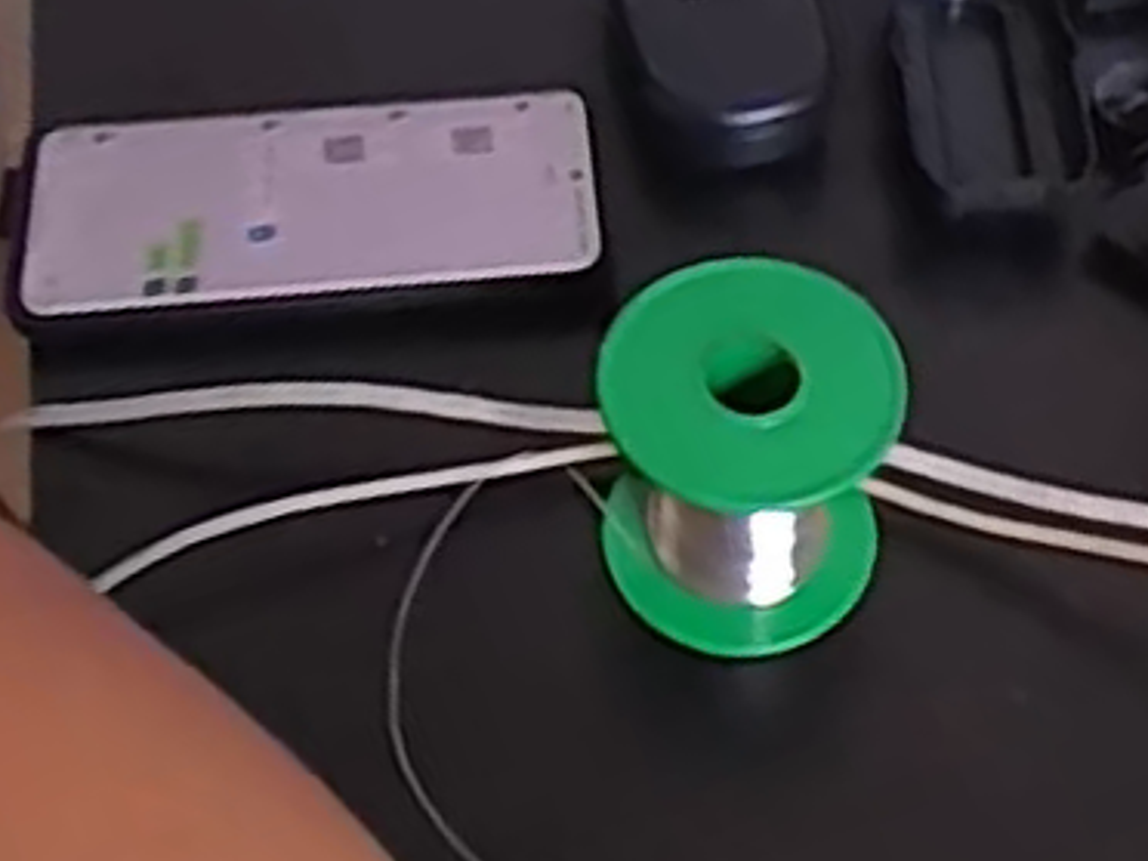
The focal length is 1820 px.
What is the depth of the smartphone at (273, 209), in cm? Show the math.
Edge pixels: (19, 232), (596, 187)
Actual span parallel to the image plane ≈ 15.9 cm
Span in the image = √((596 - 19)² + (232 - 187)²) = 579 px
Depth = focal length · actual span / span in the image = 1820 · 15.9 / 579 = 50.0 cm
